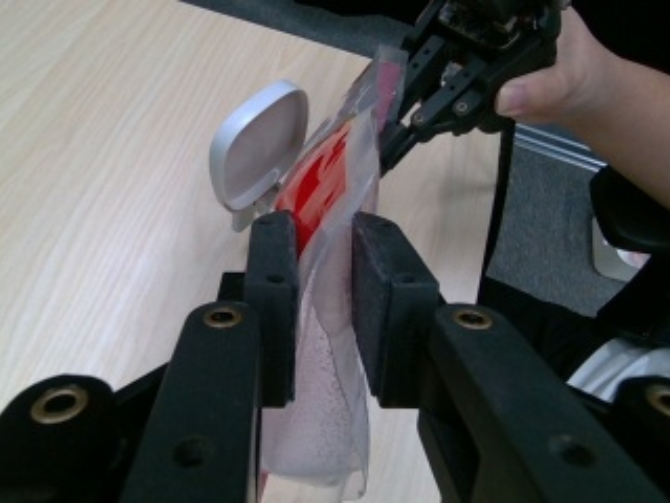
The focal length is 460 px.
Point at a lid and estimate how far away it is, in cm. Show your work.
Location: (262, 133)
Edge pixels: (222, 204), (291, 85)
Size in the image = √((291 - 222)² + (204 - 85)²) = 138 px
Real size ≈ 7.9 cm
Distance from the camera = focal length × real size / size in the image = 460 × 7.9 / 138 = 26.3 cm
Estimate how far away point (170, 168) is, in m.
0.435
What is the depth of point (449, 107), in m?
0.247
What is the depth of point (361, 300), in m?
0.098
